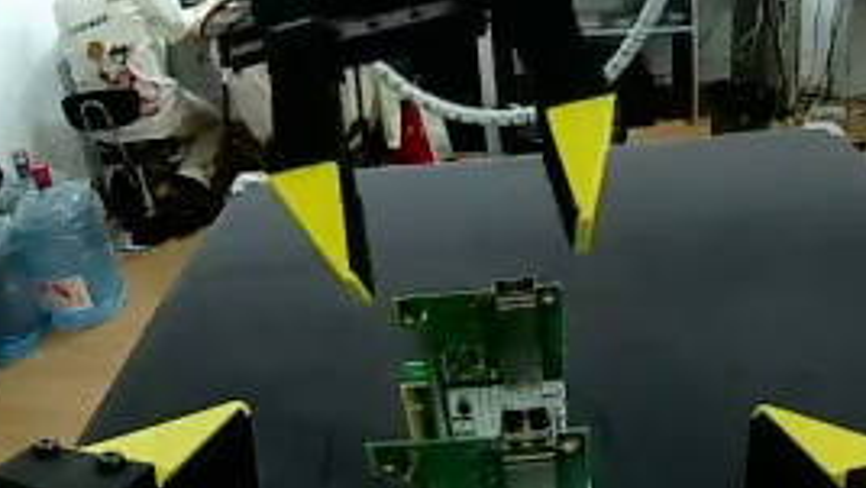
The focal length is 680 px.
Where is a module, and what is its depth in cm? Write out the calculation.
Pixel: (489, 370)
Endpoints: (404, 368), (565, 351)
Apparent span = √((565 - 404)² + (368 - 351)²) = 162 px
Physical span ≈ 6.5 cm
Distance from the camera = focal length · physical span / apparent span = 680 · 6.5 / 162 = 27.3 cm
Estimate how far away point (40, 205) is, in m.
1.64
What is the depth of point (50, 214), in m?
1.63
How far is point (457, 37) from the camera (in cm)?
23.2
